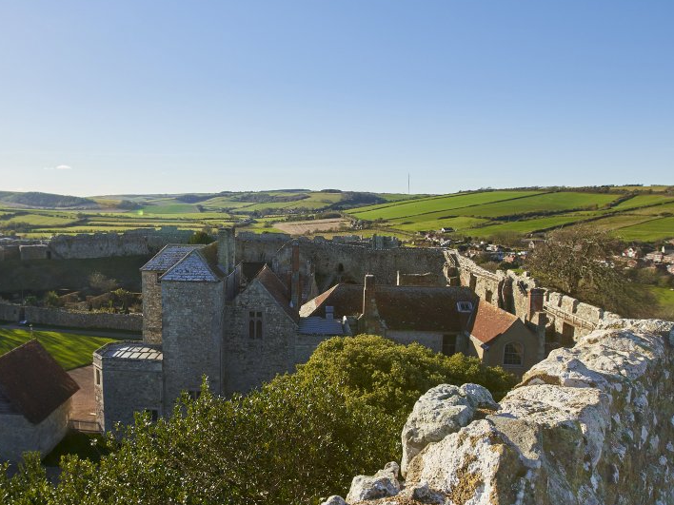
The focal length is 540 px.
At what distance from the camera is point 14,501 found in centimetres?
827

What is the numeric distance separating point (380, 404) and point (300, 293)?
736 inches

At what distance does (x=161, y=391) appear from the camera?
2276 centimetres

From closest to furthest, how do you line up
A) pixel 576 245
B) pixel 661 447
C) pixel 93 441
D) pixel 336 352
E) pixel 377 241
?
1. pixel 661 447
2. pixel 93 441
3. pixel 336 352
4. pixel 576 245
5. pixel 377 241

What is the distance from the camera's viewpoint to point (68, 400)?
85.5 feet

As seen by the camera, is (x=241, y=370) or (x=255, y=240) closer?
(x=241, y=370)

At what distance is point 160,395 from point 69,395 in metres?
6.72

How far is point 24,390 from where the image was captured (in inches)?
909

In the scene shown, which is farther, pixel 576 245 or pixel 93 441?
pixel 576 245

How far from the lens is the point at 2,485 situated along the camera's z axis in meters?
8.98

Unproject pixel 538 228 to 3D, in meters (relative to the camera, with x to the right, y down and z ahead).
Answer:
(27.90, -3.23, 81.08)

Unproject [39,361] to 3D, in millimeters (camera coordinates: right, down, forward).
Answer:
(-15315, 5666, 25536)

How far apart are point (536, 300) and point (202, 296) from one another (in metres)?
17.1

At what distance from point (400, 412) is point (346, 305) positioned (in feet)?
49.4

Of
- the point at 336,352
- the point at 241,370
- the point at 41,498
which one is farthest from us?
the point at 241,370

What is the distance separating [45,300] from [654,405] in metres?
60.5

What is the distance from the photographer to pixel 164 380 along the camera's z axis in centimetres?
2262

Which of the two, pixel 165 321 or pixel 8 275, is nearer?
pixel 165 321

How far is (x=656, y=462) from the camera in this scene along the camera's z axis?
22.9 feet

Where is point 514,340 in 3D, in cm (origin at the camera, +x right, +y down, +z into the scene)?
(813, 421, 2656)

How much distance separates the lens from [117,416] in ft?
75.7

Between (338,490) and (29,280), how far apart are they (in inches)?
2691

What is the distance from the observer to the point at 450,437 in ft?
17.9
